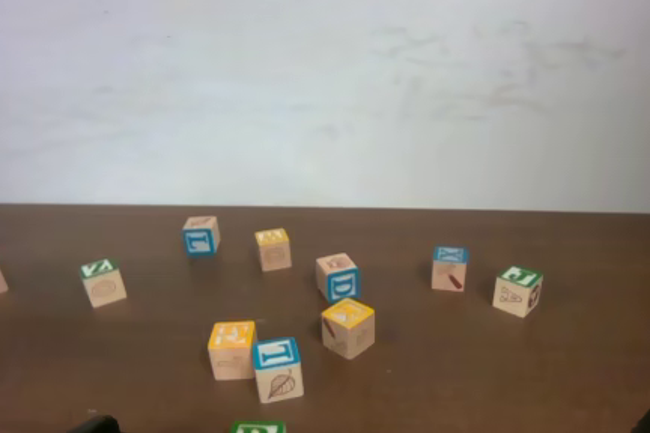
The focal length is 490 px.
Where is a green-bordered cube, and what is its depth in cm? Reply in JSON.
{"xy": [101, 275], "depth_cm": 43.4}
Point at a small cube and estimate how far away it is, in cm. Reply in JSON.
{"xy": [519, 280], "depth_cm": 41.3}
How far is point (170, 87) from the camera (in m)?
0.567
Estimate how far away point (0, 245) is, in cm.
54.9
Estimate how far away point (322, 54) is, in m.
0.538
